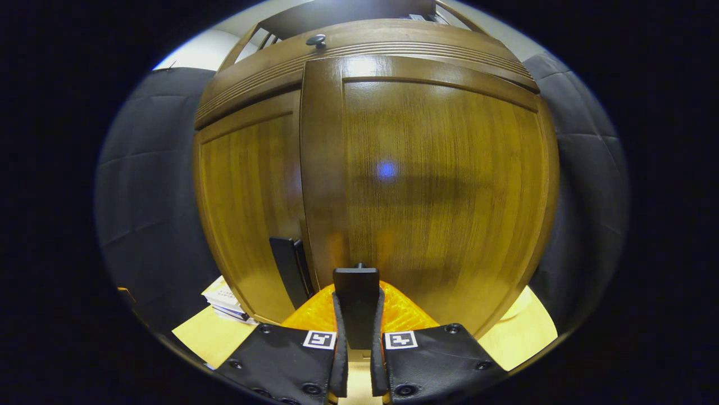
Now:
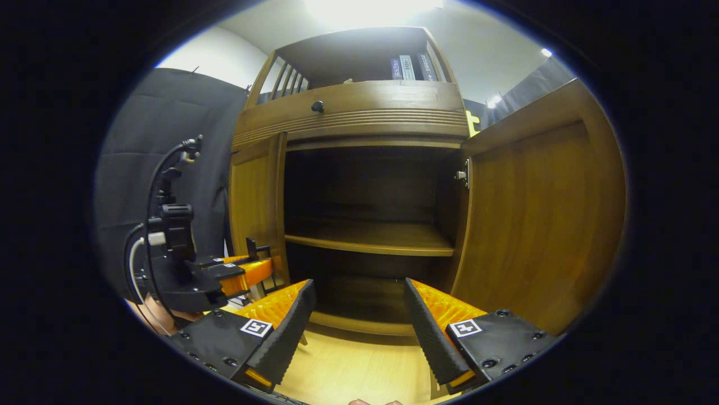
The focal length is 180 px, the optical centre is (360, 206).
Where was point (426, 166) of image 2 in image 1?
hidden
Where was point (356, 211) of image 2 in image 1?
hidden
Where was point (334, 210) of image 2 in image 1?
hidden
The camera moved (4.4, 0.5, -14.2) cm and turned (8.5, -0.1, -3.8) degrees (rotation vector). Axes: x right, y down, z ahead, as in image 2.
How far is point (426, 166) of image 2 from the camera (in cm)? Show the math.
Same point in image 1: hidden, so can't triangulate
Depth ≈ 63.6 cm
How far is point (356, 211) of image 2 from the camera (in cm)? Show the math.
Same point in image 1: hidden, so can't triangulate
Depth ≈ 71.4 cm
